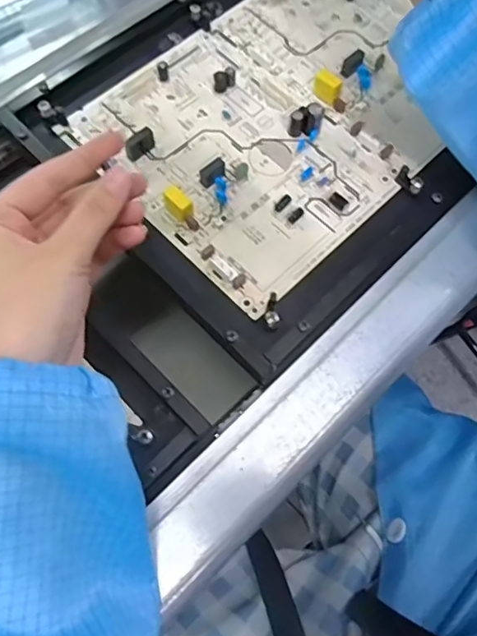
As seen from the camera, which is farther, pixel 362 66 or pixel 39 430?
pixel 362 66

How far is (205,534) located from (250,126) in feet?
0.893

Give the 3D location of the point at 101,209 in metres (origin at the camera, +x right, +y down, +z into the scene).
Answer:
(-0.063, -0.050, 0.248)

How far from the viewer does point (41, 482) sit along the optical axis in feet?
0.701

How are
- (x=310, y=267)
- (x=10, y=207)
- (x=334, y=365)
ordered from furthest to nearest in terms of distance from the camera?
(x=310, y=267), (x=334, y=365), (x=10, y=207)

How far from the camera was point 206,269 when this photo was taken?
1.111 feet

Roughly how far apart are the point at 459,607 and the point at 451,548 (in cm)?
4.8

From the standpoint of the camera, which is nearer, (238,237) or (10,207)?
(10,207)

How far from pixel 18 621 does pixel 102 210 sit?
6.69 inches

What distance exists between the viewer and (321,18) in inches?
16.65

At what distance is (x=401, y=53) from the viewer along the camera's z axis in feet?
0.954

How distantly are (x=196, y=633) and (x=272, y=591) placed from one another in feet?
0.231

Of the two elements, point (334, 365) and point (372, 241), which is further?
point (372, 241)

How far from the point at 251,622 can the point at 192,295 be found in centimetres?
28.9

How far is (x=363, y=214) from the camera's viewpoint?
1.167ft

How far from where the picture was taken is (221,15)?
42.1 cm

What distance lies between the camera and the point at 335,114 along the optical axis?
1.267 ft

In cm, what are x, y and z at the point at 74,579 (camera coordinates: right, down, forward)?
(-6.8, 10.9, 22.3)

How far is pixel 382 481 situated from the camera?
47.1cm

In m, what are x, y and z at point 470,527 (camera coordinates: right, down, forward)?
(0.192, 0.173, 0.436)

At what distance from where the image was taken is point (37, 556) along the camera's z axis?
0.207 m

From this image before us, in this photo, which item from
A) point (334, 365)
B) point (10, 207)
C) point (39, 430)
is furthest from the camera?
point (334, 365)

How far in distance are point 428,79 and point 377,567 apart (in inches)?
14.26
